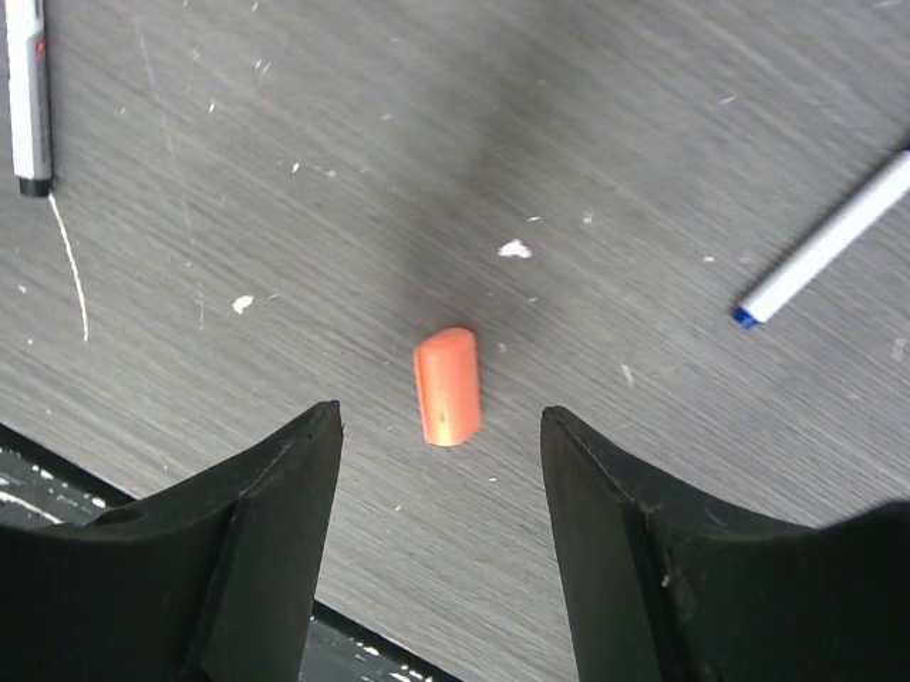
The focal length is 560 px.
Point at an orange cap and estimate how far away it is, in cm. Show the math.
Position in the image: (447, 355)
Edge pixels: (443, 332), (451, 445)
Size in the image = √((451 − 443)² + (445 − 332)²) = 113 px
Actual size ≈ 4.2 cm
Depth = focal length × actual size / size in the image = 560 × 4.2 / 113 = 20.8 cm
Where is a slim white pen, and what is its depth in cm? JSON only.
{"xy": [889, 185], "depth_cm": 17.4}
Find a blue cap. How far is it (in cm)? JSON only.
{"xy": [741, 316], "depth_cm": 19.4}
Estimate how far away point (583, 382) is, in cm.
21.5
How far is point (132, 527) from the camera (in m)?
0.064
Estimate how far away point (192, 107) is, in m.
0.193
